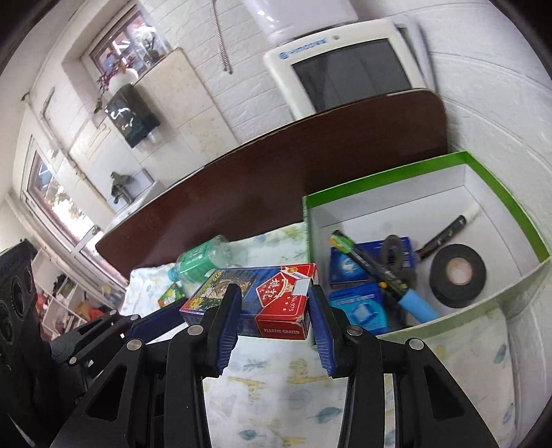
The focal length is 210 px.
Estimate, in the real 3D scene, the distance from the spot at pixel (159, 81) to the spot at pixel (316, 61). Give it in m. 0.687 metres
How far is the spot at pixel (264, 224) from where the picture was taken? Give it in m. 0.345 metres
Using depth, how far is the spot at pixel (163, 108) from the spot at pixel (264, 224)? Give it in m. 0.698 metres
